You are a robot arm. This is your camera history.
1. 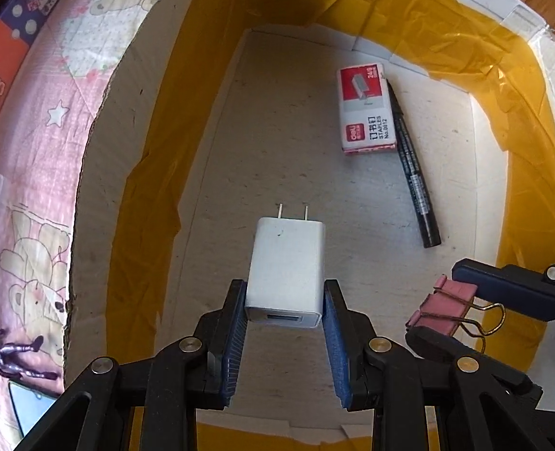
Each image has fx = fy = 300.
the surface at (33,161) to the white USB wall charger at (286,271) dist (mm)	243
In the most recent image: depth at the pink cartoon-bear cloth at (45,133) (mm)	193
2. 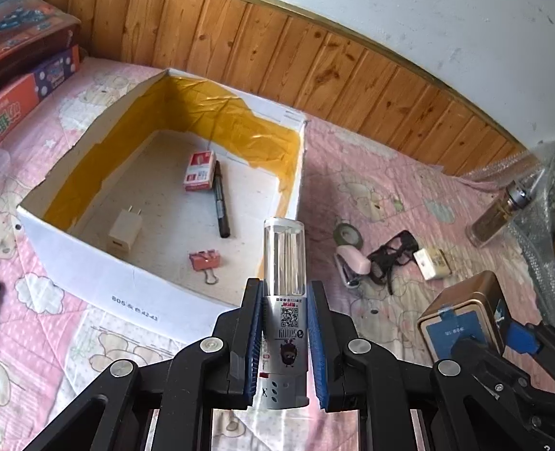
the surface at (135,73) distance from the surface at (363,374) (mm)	690
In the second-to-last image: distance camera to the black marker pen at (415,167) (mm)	182
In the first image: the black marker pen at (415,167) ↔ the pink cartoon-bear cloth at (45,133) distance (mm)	303
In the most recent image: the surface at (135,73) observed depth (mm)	541
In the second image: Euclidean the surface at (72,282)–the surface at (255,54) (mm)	576
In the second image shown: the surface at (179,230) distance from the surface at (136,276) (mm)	174
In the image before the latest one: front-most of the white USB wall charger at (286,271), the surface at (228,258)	white USB wall charger at (286,271)
